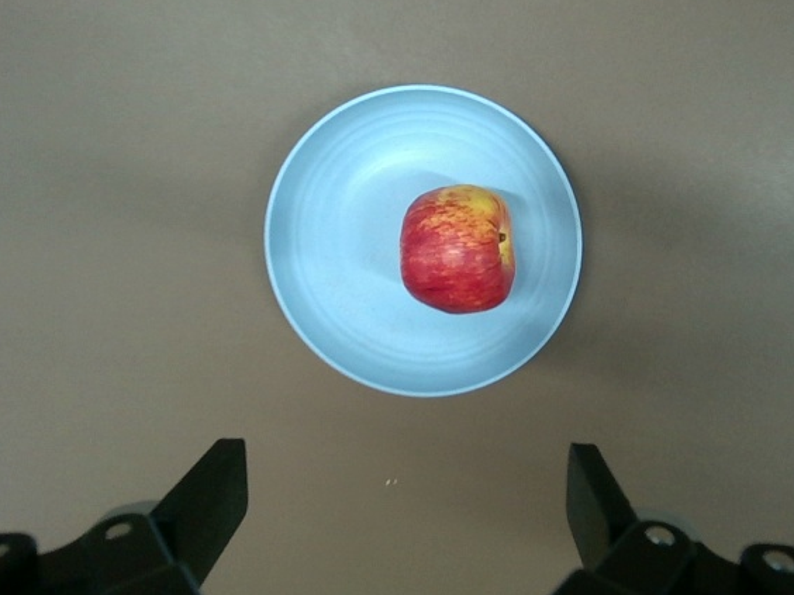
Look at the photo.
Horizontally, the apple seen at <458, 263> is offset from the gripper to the right.
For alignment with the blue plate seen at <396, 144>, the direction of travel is left.
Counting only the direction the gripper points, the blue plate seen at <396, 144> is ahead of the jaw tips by seven inches.
